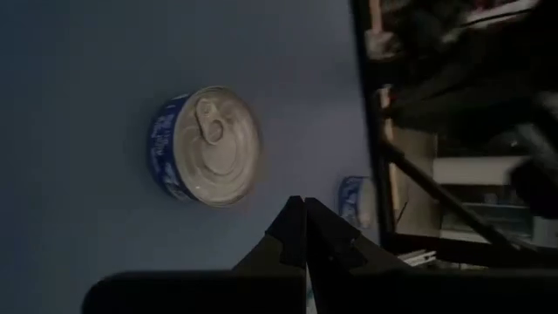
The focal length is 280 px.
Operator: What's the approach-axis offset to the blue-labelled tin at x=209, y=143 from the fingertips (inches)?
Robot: 3.7 in.
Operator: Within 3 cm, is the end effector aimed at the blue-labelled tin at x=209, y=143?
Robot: No.
